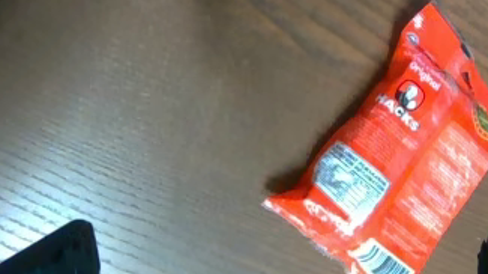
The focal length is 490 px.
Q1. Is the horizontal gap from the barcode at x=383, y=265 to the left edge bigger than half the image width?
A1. Yes

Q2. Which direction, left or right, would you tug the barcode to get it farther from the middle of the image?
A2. Right

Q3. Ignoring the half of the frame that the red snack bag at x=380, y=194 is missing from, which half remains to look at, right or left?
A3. Right

